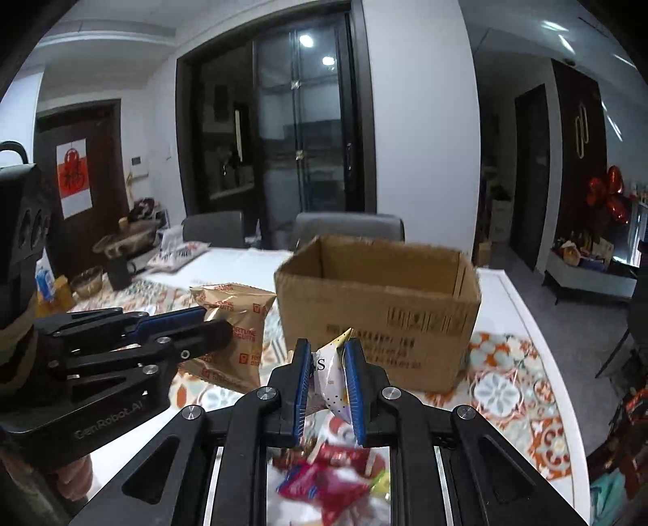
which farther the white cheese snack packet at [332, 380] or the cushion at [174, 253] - The cushion.
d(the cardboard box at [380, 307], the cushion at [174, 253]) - 74 centimeters.
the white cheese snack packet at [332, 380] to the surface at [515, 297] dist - 56 centimeters.
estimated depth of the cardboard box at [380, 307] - 25 centimeters.
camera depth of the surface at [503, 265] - 227 centimeters.
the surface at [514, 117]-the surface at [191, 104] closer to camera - The surface at [191, 104].
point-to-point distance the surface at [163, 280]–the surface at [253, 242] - 187 centimeters.
